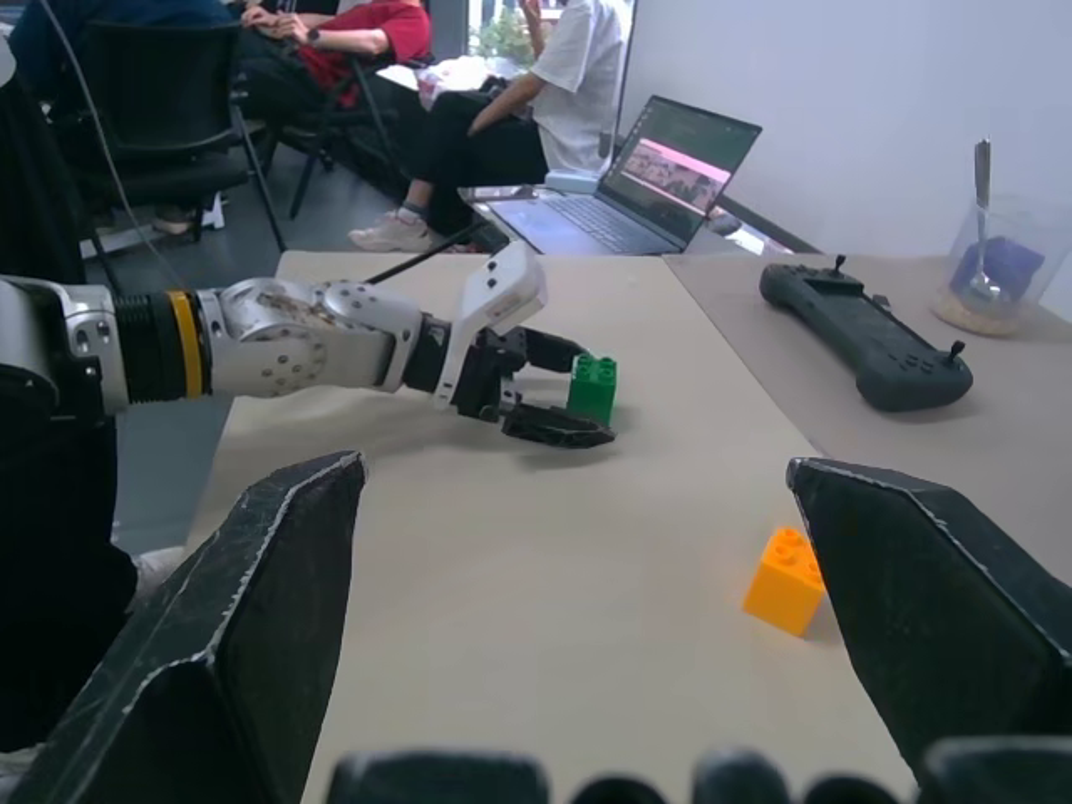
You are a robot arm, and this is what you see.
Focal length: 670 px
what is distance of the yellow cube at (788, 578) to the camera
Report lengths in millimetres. Roughly 320 millimetres
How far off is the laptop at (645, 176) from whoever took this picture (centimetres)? Roughly 122.7 centimetres
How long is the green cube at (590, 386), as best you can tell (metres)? Roughly 0.043 metres
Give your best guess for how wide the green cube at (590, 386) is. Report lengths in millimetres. Roughly 30 millimetres
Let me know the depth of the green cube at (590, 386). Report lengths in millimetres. Roughly 444 millimetres
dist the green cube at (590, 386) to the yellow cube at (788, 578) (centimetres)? Roughly 17.8 centimetres
